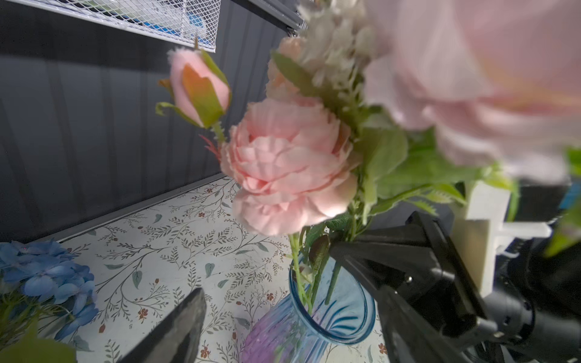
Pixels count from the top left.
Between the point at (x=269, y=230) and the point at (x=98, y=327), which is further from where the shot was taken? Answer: That would be the point at (x=98, y=327).
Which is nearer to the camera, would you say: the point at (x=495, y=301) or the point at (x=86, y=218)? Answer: That's the point at (x=495, y=301).
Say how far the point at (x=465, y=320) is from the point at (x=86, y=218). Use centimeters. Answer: Around 60.4 cm, point to point.
